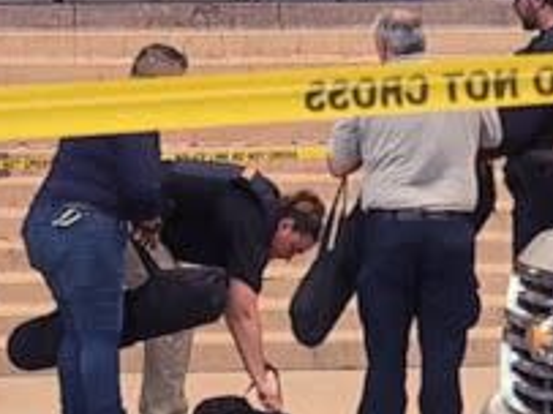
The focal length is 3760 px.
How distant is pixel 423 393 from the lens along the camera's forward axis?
13611 millimetres

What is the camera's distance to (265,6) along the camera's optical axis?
73.2 ft

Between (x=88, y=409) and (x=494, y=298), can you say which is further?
(x=494, y=298)

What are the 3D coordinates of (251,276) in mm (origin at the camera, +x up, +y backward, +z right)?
(-265, -14351, -94)

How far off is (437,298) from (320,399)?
10.2ft

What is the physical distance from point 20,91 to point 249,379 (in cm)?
676

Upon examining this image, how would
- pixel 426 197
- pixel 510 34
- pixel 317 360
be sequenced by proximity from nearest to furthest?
pixel 426 197 → pixel 317 360 → pixel 510 34

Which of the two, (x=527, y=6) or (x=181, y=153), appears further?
(x=181, y=153)

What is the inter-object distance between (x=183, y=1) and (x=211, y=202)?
9.19m

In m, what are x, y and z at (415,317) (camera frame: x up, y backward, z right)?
(-0.40, -13.68, 0.51)

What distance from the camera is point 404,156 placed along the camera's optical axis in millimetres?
13179

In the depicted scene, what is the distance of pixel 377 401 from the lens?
1355 centimetres

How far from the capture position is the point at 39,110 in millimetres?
9113

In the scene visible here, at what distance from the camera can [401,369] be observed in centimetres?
1335

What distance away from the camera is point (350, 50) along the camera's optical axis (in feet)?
68.3

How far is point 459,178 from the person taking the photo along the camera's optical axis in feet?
43.4

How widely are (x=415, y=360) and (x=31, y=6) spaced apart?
5.52 meters

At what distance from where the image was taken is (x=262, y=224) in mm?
14242

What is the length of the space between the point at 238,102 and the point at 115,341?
4.79m

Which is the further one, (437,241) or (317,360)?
(317,360)

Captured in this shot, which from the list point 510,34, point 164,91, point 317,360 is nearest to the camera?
point 164,91

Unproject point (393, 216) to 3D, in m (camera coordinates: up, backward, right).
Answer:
(-0.03, -13.20, 0.41)

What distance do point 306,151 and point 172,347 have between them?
352cm
